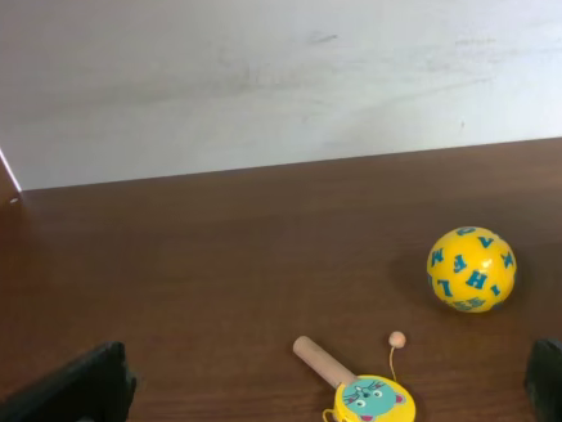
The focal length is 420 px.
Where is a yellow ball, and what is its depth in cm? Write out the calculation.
Pixel: (470, 265)
Edge pixels: (427, 269), (516, 269)
Size in pixels = 516 - 427 = 89 px
Physical size ≈ 6.7 cm
Distance from the camera = focal length × physical size / size in pixels = 420 × 6.7 / 89 = 31.6 cm
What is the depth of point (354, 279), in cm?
39.3
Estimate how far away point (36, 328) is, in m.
0.388
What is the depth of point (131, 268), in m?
0.454
